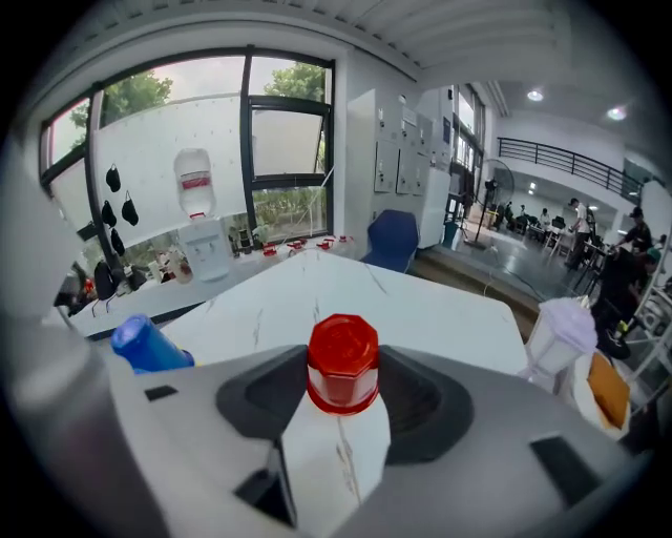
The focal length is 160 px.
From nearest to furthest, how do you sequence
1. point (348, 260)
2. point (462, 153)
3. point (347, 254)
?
point (348, 260)
point (347, 254)
point (462, 153)

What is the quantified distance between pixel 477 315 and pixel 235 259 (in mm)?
1794

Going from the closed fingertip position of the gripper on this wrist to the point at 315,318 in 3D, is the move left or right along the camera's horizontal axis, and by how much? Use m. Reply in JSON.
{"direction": "left", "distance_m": 0.046}

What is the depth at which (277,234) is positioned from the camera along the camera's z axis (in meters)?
1.745

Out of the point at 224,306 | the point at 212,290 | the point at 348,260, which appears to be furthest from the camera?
the point at 212,290

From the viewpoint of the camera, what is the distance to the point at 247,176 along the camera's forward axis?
4.130ft

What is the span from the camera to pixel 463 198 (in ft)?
7.999

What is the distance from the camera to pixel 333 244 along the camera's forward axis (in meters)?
1.504

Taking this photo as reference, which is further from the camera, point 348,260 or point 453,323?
point 348,260

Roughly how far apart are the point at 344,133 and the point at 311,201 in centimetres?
82.9

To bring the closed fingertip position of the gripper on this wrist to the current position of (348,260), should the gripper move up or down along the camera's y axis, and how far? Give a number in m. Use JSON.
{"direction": "up", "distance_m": 0.077}

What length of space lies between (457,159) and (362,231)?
12.314ft

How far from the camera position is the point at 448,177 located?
1730 mm

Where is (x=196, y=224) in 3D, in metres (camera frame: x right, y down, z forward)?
(-0.945, -0.279, 0.804)

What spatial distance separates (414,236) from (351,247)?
0.649 m

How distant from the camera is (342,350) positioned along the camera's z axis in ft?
0.321

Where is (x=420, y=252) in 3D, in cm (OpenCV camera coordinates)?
(111.1, -20.2, 209.1)

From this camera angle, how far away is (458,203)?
2.487 meters

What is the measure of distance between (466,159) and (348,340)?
550.9cm

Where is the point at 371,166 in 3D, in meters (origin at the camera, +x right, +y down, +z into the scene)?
(0.248, -0.843, 1.189)

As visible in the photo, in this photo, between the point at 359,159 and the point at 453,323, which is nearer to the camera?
the point at 453,323

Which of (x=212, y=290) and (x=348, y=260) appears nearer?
(x=348, y=260)

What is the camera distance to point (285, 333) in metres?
0.275

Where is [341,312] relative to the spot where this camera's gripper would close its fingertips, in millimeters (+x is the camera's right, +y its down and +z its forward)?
(8, 43, 221)

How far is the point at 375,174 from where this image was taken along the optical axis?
1.220 metres

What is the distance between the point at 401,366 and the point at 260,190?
181.2cm

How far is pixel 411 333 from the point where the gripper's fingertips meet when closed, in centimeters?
23.2
